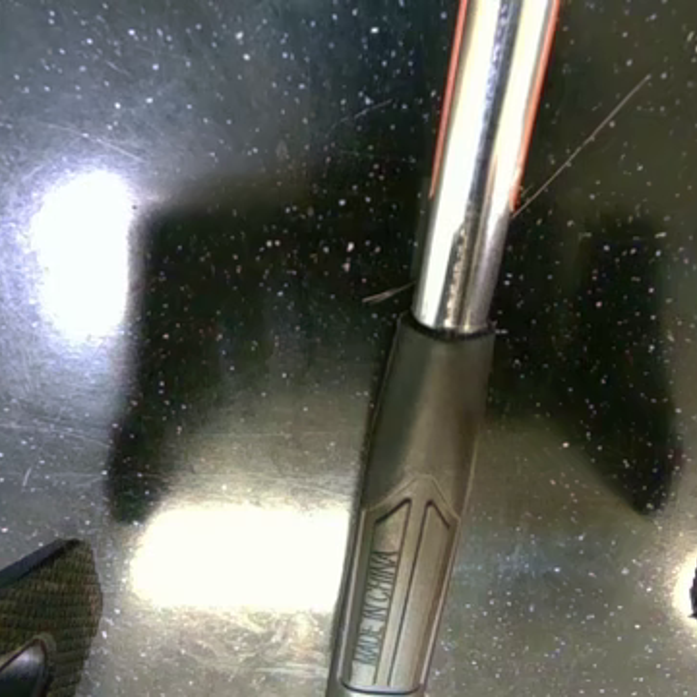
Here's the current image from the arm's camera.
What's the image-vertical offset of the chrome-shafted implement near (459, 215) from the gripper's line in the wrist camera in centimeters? 5.3 cm up
